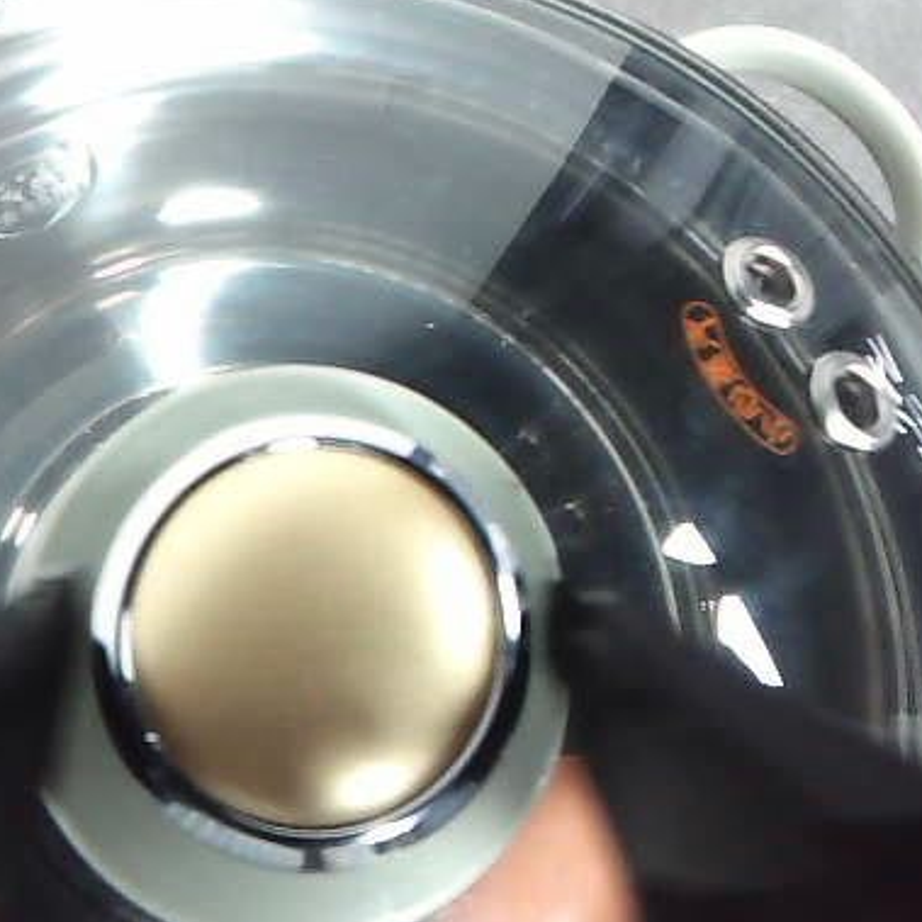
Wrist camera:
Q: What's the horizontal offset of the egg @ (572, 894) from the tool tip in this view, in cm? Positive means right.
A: +4
